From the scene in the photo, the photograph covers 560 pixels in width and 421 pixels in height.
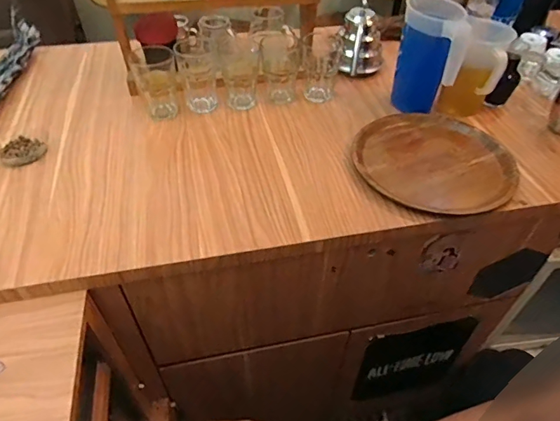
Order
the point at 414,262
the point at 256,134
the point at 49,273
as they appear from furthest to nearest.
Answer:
the point at 256,134
the point at 414,262
the point at 49,273

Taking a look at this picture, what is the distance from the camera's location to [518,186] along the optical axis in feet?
2.39

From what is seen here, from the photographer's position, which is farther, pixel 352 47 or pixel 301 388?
pixel 301 388

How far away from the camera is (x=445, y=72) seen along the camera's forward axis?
0.78m

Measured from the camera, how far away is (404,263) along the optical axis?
2.497ft

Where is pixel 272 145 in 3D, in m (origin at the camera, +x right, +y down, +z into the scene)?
(-0.016, -0.127, 0.819)

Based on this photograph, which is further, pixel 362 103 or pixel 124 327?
pixel 362 103

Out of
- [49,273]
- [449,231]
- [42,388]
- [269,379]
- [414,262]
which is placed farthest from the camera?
[269,379]

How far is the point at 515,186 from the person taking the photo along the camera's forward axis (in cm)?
73.0

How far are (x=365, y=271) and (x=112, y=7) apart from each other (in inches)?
27.95

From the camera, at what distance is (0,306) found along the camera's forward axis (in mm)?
590

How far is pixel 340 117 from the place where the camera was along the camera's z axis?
0.90m

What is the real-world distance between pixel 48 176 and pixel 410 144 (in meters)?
0.68

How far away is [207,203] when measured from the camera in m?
0.71

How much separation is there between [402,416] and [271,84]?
113.1 cm

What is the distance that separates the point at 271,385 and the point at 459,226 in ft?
2.78

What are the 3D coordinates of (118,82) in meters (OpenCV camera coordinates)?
(-0.385, -0.303, 0.989)

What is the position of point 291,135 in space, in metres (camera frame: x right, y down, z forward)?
(0.023, -0.151, 0.843)

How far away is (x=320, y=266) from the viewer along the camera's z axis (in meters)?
0.71

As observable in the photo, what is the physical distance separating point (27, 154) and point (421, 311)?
2.870 feet

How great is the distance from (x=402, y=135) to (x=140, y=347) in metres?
0.64

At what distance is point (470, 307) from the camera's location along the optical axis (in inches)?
38.78

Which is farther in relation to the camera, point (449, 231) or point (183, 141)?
point (183, 141)
